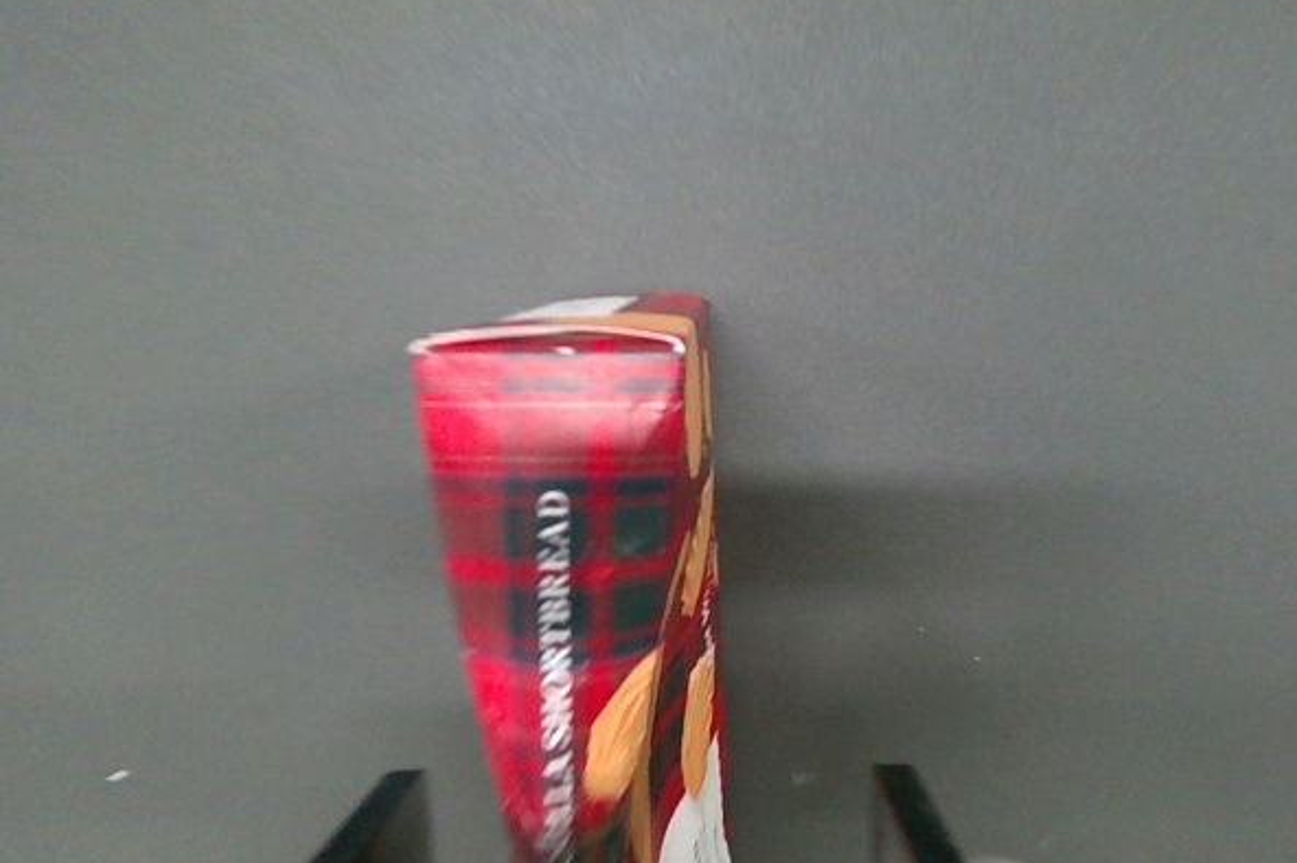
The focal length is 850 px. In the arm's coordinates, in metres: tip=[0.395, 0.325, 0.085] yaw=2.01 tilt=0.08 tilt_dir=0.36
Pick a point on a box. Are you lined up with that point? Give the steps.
Box: at (561, 410)
Spot straight below the gripper: (644, 782)
Gap right in the picture ≈ -0.009 m
Gap up in the picture ≈ 0.074 m
Picture right, in the arm's axes = (cos(yaw), sin(yaw)) = (cos(2.01), sin(2.01)) = (-0.425, 0.905)
Picture up, in the arm's axes = (-sin(yaw), cos(yaw)) = (-0.905, -0.425)
Move = gap right × picture right + gap up × picture up = -0.009 × (-0.425, 0.905) + 0.074 × (-0.905, -0.425) = (-0.063, -0.040) m
New position = tip + move = (0.395, 0.325) + (-0.063, -0.040) = (0.332, 0.285) m
Distance to move = √((-0.063)² + (-0.040)²) = 0.075 m
Lined up (within 0.02 m)? 0.075 ≥ 0.02, so no
